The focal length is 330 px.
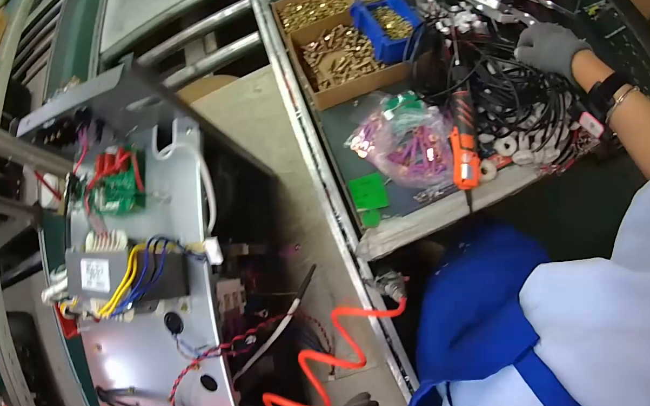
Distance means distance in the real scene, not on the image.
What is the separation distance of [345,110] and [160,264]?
0.49m

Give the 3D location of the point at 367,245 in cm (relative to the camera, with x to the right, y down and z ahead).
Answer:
(7.6, 7.9, 59.8)

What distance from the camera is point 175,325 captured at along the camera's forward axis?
0.36m

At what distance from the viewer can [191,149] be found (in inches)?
15.31

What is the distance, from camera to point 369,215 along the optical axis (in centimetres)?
60.1

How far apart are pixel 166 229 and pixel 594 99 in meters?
0.56

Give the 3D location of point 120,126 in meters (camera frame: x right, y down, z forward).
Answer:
(-0.300, -0.098, 0.407)

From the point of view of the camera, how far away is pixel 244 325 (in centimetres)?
47.8

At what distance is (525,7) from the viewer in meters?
0.58

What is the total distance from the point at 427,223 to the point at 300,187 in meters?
0.26

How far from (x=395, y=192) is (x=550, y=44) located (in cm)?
37.2

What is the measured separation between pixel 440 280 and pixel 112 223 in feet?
1.82

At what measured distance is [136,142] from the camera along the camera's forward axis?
1.340 feet

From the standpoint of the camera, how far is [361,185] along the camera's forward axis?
24.79 inches

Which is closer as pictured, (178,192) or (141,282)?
(141,282)

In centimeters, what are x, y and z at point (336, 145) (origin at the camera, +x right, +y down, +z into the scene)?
(2.1, -11.3, 64.6)

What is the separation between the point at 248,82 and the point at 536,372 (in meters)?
0.79

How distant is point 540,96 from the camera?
0.52 meters

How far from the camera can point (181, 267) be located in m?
0.36
